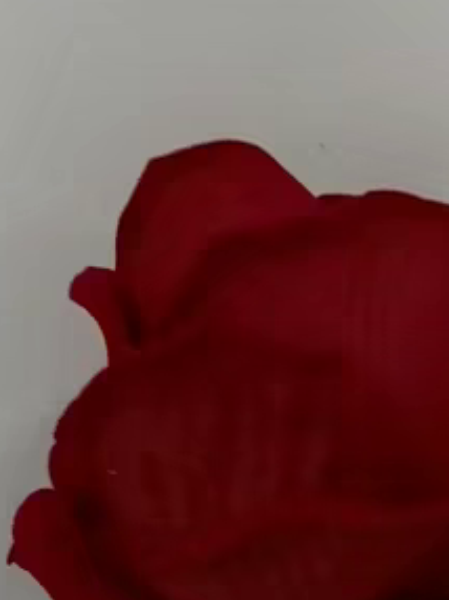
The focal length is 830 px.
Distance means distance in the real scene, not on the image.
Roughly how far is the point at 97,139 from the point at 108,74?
0.015m

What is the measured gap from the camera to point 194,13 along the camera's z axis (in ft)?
0.600

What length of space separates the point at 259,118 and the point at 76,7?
0.156 feet

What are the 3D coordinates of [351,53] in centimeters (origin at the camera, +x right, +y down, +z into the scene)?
(2.8, -5.4, 18.0)

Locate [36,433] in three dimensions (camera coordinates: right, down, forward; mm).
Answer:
(-35, 25, 159)

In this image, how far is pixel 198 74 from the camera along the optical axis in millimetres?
179

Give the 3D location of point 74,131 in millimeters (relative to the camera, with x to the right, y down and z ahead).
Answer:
(-31, -35, 175)

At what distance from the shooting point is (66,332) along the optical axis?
0.537 ft

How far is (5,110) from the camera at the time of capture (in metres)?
0.177

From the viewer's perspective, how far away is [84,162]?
17.3 cm

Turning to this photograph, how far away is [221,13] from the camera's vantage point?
183 millimetres

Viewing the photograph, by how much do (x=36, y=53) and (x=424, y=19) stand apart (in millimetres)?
85

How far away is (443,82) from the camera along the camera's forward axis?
17.8cm

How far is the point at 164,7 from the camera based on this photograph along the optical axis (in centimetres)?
18.3

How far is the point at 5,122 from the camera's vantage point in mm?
176
